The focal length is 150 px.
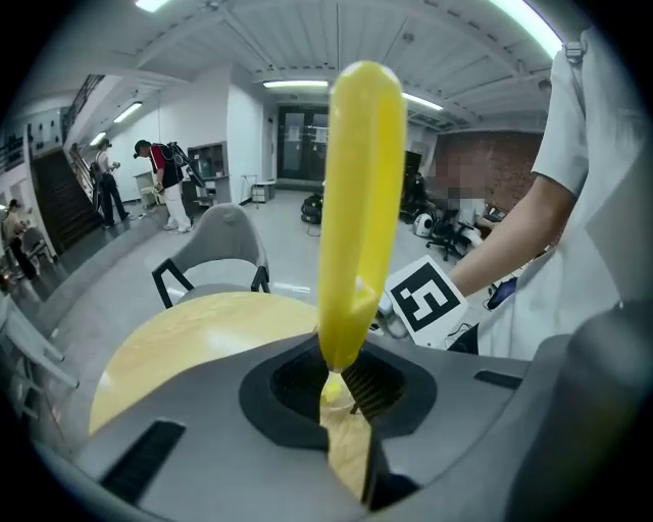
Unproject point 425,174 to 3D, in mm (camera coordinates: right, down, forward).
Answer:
(3275, -2796, 4325)

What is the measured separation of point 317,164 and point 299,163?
1.977 ft

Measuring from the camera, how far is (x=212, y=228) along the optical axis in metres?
0.625

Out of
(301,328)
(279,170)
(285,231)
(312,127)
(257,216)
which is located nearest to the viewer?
(301,328)

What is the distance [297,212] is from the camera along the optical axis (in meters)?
3.003

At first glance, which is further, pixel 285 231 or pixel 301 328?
pixel 285 231

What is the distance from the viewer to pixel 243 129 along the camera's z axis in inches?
92.71

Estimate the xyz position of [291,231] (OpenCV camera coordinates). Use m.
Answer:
(-0.578, -0.396, 2.319)

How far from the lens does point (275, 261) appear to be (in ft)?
5.640

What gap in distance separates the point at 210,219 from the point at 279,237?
156.7cm

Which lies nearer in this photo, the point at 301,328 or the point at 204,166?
the point at 301,328

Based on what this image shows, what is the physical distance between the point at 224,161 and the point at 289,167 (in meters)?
2.759

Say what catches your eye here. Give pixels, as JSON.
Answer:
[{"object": "brush", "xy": [356, 203]}]

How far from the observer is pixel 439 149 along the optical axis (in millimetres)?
3605

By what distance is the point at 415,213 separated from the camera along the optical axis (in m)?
3.343

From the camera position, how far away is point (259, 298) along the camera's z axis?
1.048 feet

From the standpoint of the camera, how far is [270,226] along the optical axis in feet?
7.881

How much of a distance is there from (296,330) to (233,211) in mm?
634
